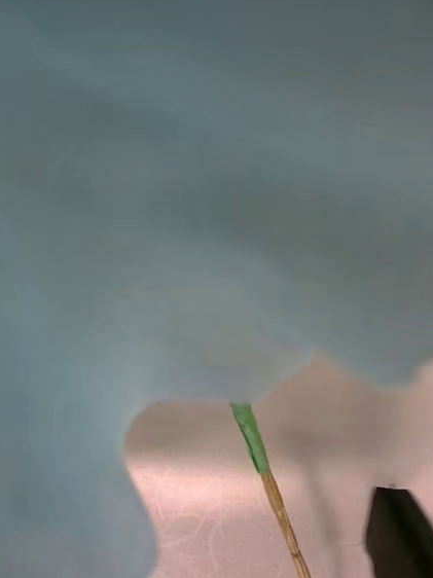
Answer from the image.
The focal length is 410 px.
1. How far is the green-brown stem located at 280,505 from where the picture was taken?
113 millimetres
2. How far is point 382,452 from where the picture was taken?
109 millimetres
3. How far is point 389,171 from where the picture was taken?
101 millimetres
